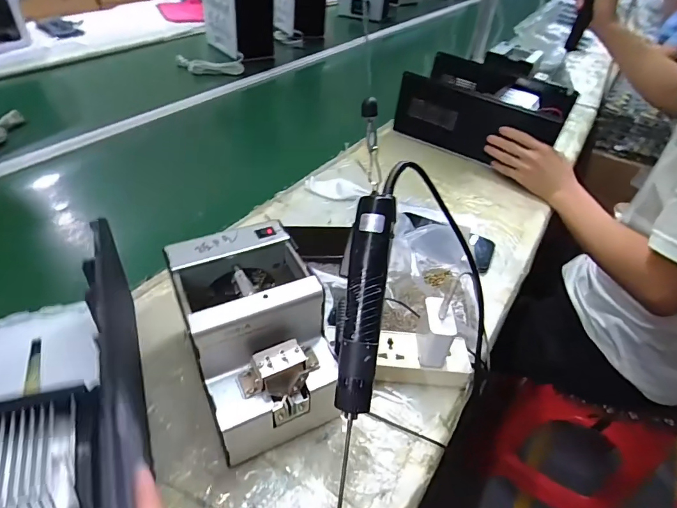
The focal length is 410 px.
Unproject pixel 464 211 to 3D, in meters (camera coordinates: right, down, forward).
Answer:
(0.227, -0.077, 0.746)

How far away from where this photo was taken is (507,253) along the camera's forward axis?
666 mm

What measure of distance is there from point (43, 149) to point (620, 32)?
1.24m

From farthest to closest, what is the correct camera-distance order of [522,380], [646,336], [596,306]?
[522,380], [596,306], [646,336]

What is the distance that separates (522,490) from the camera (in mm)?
1016

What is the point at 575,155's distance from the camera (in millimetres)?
948

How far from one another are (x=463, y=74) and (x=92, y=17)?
1178 millimetres

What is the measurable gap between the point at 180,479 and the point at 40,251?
70.6cm

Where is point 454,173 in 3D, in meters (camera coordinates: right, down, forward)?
(0.239, -0.167, 0.852)

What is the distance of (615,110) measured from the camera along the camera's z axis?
4.455ft

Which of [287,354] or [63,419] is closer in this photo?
[63,419]

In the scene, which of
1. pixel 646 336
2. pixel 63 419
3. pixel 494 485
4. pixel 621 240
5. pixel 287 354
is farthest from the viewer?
pixel 494 485

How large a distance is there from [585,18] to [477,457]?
1.05m

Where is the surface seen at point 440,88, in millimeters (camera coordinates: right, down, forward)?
(208, -338, 843)

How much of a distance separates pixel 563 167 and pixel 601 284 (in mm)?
243

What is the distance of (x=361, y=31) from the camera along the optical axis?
5.752 ft

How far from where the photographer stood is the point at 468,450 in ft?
3.38

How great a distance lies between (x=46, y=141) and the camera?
32.81 inches

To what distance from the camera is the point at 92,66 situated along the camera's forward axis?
1.13 metres

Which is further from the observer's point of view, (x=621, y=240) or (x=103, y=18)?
(x=103, y=18)

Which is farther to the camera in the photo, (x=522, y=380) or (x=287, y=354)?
(x=522, y=380)

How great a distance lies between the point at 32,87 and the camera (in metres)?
1.10

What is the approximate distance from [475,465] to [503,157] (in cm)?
75.1
